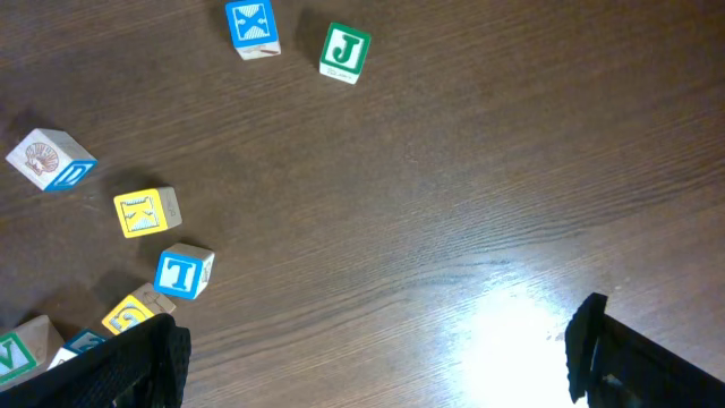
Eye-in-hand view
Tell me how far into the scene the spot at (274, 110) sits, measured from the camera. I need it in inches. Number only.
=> 11.5
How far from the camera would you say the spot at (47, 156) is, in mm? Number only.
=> 246
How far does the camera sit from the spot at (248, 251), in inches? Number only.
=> 11.8
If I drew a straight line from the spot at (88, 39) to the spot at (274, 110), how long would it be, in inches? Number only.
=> 5.7
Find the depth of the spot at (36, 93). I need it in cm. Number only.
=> 27.1
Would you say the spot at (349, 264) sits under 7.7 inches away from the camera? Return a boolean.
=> false
